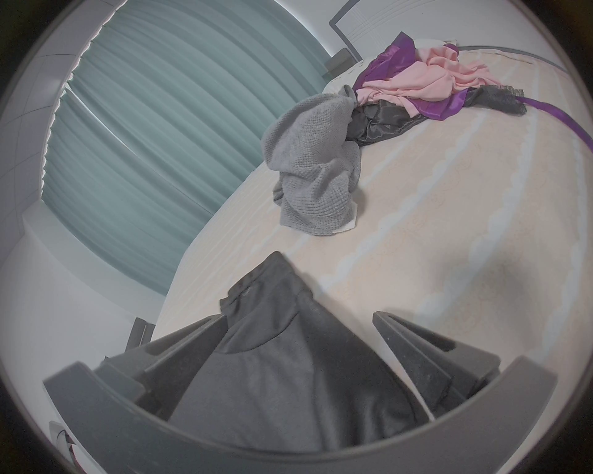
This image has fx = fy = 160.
Which is further off, point column 224, row 225 or point column 210, row 307? point column 224, row 225
distance camera point column 246, row 185
In millimetres, please. Digits only. 803
If I drew a straight line from point column 224, row 225 to point column 393, row 249, how long would it be? In millimetres, please. Digits only. 601
How far is point column 358, row 159 from where the picture was taken? In millimetres, please. Digits only. 222
Need depth of point column 393, row 249 from the camera. In millimetres, please. Digits only. 119
Depth of point column 322, row 270 from the viewer? In millimetres, please. Digits only. 157
Where along the depth axis is point column 320, row 131, counting from the camera? In millimetres, please. Digits only. 176
Between point column 322, row 270 and point column 246, row 185, how far is it? In millimetres, please. Digits only. 771
